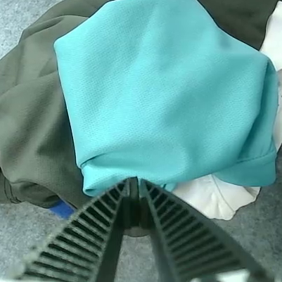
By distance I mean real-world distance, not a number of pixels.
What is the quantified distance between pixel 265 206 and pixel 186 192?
0.223ft

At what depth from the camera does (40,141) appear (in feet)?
0.768

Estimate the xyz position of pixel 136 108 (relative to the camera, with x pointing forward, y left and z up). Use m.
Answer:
(0.206, 0.003, 0.021)

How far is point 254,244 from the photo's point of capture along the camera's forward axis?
0.259 meters

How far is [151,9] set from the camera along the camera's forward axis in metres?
0.222

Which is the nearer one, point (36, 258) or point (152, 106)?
point (36, 258)

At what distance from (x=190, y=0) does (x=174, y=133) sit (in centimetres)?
10.8

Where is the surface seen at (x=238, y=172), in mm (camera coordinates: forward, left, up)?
(245, -76, -25)

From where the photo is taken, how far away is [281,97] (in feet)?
0.940

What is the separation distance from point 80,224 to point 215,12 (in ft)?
0.894

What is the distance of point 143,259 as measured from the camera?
10.78 inches

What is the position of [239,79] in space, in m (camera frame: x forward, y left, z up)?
(0.211, -0.067, 0.041)

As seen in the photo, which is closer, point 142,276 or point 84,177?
point 84,177

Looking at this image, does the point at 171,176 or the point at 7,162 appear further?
the point at 7,162

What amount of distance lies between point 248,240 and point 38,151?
0.181 meters

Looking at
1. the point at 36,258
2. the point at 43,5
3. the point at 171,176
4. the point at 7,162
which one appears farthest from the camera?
the point at 43,5

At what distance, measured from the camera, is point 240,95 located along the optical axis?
0.208 meters

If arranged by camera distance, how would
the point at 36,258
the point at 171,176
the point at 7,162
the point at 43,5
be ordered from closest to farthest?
the point at 36,258 → the point at 171,176 → the point at 7,162 → the point at 43,5

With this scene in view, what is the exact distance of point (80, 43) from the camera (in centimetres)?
21.9

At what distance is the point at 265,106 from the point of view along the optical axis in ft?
0.764

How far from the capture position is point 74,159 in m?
0.240

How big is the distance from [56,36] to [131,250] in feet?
0.681

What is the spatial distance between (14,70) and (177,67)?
0.177m
